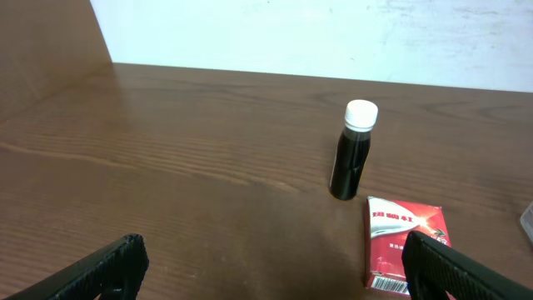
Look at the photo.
> Say the bottle at <361, 109> is blown leftward. Does it drift toward the middle or the edge of the image?
The middle.
> With x growing to the right, is centre_x minus the bottle at <361, 109>'s x less than zero?
Yes.
